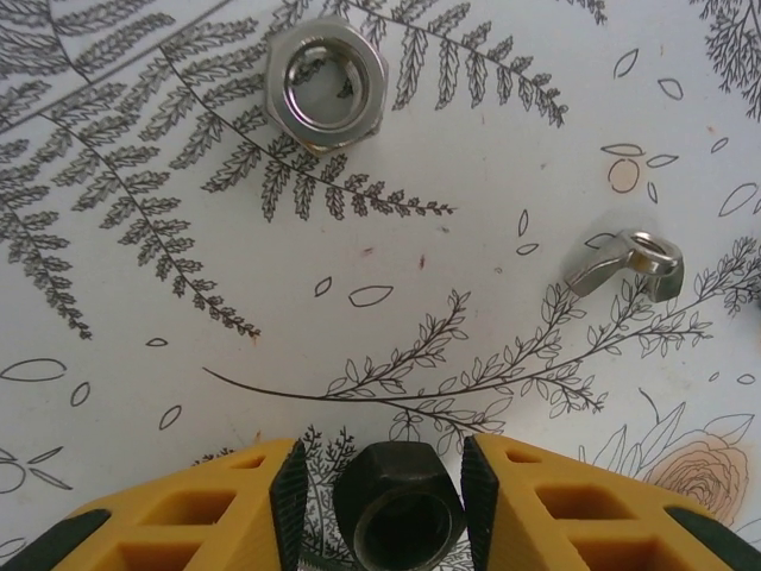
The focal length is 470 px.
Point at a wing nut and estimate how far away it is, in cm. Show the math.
Location: (627, 264)
Edges: (576, 261), (682, 268)
Apparent span = √((682 - 576)² + (268 - 261)²) = 106 px
Physical span ≈ 2.1 cm
Distance = focal length · physical span / apparent span = 470 · 2.1 / 106 = 9.3 cm
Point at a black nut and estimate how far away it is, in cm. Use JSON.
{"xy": [400, 509], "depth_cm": 9.7}
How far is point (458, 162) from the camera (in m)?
0.088
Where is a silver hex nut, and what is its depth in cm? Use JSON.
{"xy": [325, 86], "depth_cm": 7.9}
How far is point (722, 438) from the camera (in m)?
0.123
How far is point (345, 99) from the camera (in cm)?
8.0
